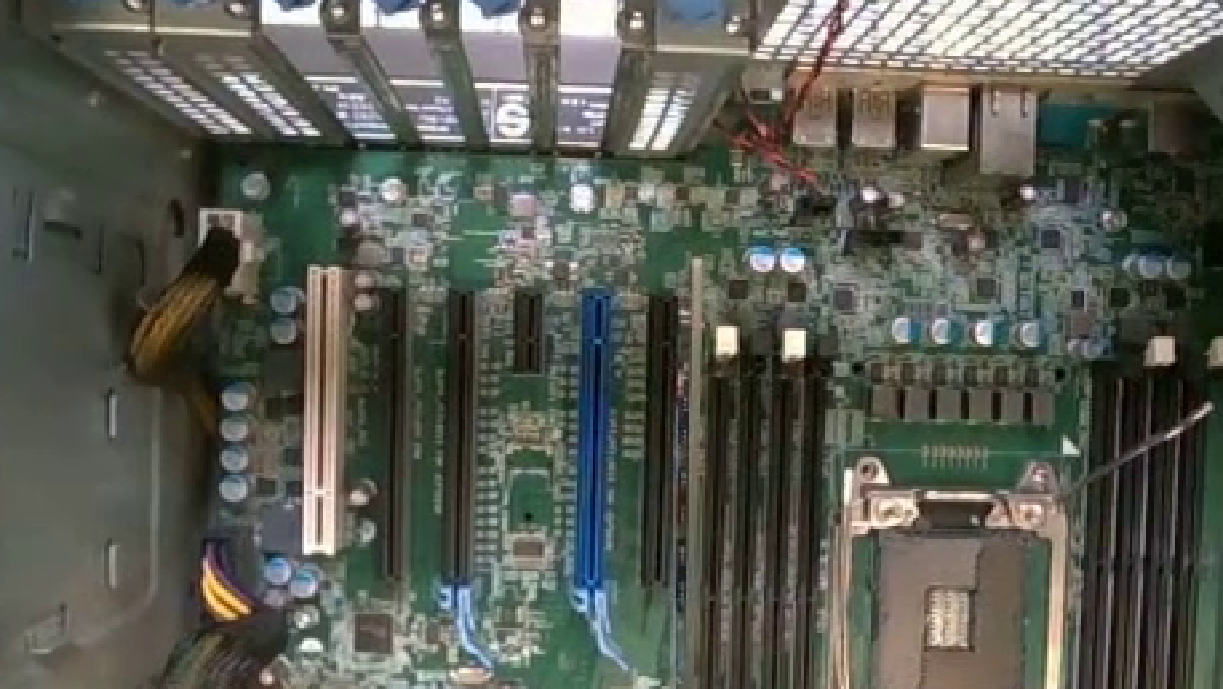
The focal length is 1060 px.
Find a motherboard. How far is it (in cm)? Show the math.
Pixel: (724, 423)
Opposite edges: (215, 472), (1216, 493)
Apparent size = √((1216 − 215)² + (493 − 472)²) = 1001 px
True size ≈ 31.8 cm
Distance = focal length × true size ÷ apparent size = 1060 × 31.8 ÷ 1001 = 33.7 cm
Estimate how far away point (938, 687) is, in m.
0.335
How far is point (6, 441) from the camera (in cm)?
21.5
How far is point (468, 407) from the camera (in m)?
0.318
